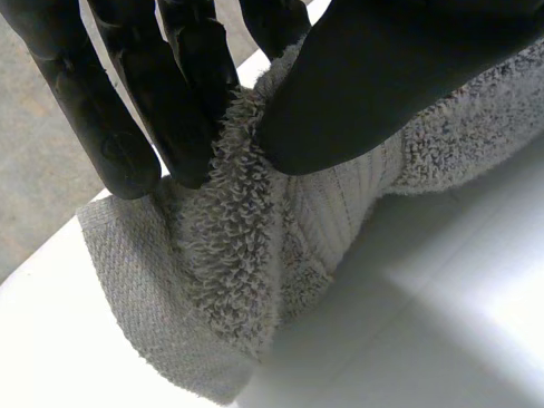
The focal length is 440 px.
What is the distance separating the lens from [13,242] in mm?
617

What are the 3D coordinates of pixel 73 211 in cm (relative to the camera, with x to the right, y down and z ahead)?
(-29.8, 1.1, 63.9)

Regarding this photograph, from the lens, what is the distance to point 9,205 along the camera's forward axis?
600 mm

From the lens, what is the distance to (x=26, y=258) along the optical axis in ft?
2.06

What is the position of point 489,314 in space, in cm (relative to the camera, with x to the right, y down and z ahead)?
(8.1, 4.1, 16.8)

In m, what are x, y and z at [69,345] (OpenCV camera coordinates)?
(-0.173, 0.120, 0.366)

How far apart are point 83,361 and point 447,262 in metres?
0.28

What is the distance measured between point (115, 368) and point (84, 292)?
14.9 centimetres

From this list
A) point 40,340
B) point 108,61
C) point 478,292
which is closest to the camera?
point 478,292

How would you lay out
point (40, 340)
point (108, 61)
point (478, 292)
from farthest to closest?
point (108, 61) > point (40, 340) > point (478, 292)

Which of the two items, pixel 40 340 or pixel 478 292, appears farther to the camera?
pixel 40 340

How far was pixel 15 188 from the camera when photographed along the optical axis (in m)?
0.60

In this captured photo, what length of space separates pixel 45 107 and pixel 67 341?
0.36 meters

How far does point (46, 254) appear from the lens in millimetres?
589

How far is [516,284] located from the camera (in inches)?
6.68

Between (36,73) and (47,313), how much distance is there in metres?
0.33

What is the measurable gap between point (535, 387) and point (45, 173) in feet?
2.06

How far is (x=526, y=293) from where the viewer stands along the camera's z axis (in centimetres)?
16.5

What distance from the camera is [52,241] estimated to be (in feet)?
2.02

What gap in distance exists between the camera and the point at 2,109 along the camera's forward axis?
0.56 metres

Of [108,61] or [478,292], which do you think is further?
[108,61]

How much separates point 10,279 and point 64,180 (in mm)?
162
